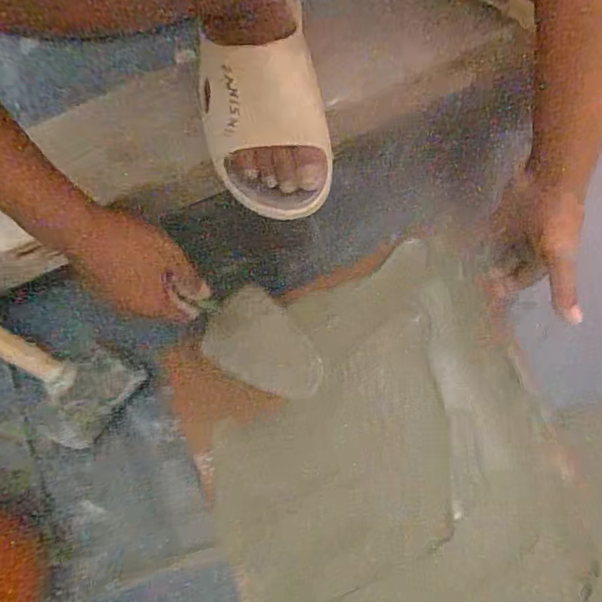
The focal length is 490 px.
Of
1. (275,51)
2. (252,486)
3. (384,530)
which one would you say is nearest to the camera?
(275,51)

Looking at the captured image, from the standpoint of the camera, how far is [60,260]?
52.1 cm

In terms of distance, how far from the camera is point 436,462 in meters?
0.45

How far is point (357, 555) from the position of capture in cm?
45.6

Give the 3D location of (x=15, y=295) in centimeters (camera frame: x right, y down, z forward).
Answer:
(-26.3, -0.3, 49.9)

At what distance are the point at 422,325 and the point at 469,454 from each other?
13.2 cm

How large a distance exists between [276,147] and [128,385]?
0.933 ft

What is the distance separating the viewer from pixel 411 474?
45.4cm

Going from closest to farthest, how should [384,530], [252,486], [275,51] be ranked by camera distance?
[275,51] → [384,530] → [252,486]

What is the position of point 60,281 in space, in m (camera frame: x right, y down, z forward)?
(-0.232, -0.017, 0.518)

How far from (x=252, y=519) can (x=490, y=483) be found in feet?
0.80

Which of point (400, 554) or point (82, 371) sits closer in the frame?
point (400, 554)

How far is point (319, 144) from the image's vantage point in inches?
16.91

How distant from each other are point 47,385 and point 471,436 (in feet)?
1.36

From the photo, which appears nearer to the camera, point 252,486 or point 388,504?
point 388,504

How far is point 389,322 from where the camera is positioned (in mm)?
486

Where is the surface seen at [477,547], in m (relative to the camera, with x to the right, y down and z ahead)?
(0.163, 0.228, 0.416)

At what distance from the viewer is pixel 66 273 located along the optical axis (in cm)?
52.0

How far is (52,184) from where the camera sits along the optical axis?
1.264 feet

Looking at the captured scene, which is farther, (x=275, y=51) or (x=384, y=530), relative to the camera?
(x=384, y=530)

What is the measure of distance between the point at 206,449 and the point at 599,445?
471mm

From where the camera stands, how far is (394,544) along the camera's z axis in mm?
448

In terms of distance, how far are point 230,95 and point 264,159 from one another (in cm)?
5.6
